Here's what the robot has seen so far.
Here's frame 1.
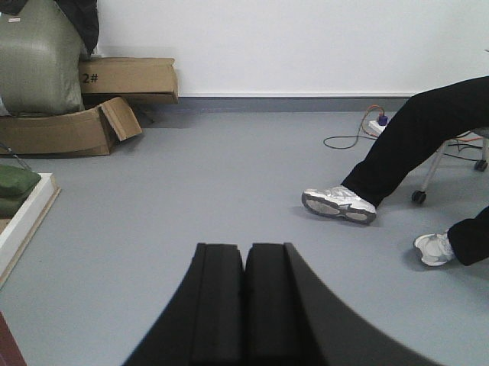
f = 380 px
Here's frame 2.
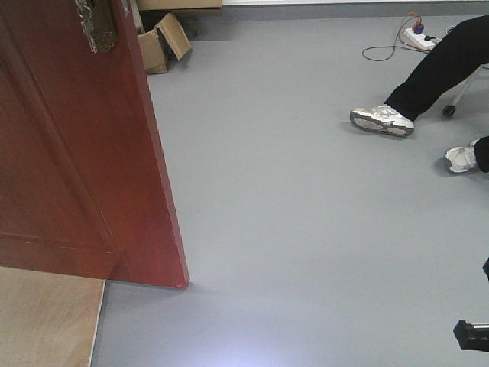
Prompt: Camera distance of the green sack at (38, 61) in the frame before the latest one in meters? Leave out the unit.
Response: 1.73

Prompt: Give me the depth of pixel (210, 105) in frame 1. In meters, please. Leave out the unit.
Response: 2.47

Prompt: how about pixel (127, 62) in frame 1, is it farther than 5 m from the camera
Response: Nope

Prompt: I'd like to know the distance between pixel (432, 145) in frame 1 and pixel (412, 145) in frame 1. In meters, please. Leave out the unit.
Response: 0.07

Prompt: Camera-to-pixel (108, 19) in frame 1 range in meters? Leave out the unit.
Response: 2.15

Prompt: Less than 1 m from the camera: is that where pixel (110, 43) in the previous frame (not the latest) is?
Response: Nope

